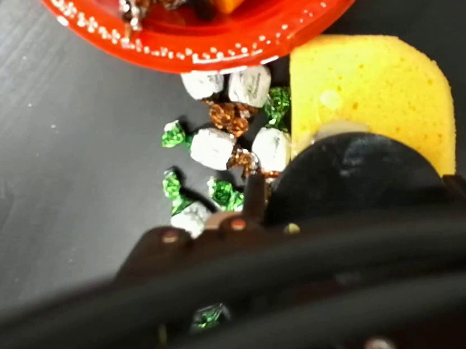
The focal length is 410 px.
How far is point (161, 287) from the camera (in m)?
0.09
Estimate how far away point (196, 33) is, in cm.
17.1
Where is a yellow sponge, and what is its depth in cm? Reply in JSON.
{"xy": [366, 81], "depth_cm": 16.7}
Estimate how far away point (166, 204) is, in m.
0.24
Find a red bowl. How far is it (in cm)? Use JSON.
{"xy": [296, 4], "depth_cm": 17.3}
